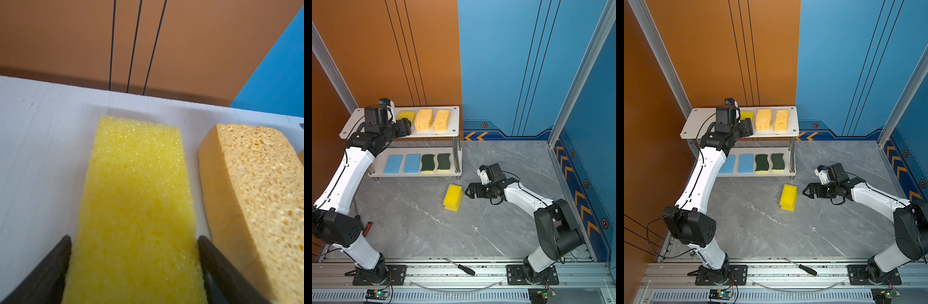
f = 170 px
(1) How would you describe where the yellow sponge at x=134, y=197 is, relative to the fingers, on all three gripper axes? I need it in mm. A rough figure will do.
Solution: right 1, up 21 and forward 15
